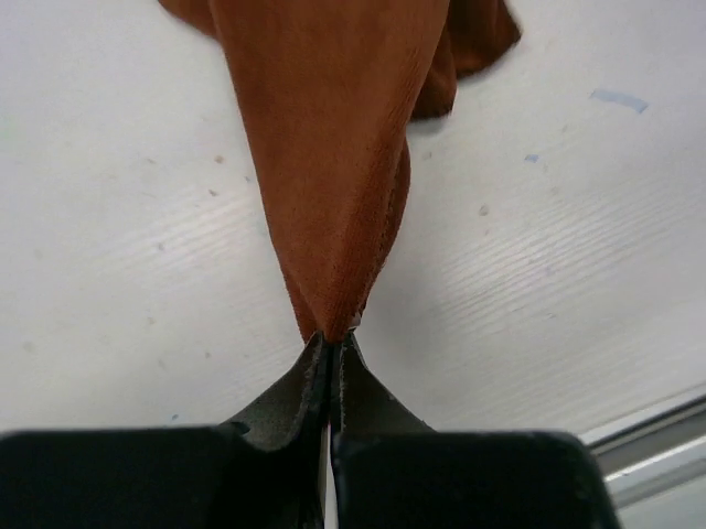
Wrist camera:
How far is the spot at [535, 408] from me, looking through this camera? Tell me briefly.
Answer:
Roughly 0.196m.
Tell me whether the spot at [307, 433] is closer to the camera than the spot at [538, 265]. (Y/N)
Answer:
Y.
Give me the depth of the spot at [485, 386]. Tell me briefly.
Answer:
I'd estimate 0.197m.
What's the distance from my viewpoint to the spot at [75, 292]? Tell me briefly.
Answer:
Somewhere near 0.204m.
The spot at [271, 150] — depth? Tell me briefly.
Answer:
Somewhere near 0.180m.
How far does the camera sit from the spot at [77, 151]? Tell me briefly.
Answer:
0.198m, roughly.
